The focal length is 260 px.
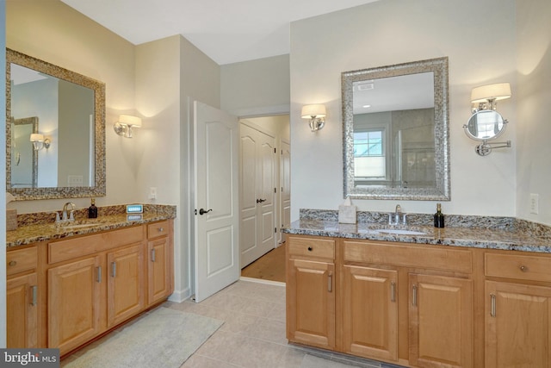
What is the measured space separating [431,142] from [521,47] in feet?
2.76

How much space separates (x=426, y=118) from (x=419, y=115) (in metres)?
0.06

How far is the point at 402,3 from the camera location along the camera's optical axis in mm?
2133

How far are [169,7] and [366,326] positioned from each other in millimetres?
3056

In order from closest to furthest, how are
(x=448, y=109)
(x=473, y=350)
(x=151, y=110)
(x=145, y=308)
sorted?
(x=473, y=350) < (x=448, y=109) < (x=145, y=308) < (x=151, y=110)

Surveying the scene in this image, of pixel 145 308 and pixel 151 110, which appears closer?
pixel 145 308

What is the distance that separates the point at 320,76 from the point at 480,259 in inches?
73.1

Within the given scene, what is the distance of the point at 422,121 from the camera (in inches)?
82.0

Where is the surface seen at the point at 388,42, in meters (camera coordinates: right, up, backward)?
(0.96, 1.20, -2.17)

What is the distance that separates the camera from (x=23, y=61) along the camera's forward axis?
201 centimetres

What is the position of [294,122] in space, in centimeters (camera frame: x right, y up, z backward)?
(18, 59, -247)

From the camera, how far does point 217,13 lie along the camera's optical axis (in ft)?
7.91

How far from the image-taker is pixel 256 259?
165 inches

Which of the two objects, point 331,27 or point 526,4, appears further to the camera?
point 331,27

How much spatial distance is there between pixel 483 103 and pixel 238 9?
2.17 m

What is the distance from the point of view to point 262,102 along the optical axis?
3260 mm

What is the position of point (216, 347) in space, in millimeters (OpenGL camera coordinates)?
(-455, -1262, -1978)

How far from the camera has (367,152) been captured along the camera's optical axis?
222 centimetres

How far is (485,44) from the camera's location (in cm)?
194

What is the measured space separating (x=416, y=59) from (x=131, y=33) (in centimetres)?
282

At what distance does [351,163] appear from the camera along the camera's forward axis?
2260mm

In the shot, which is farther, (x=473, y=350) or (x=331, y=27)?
(x=331, y=27)

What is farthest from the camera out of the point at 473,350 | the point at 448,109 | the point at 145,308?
the point at 145,308
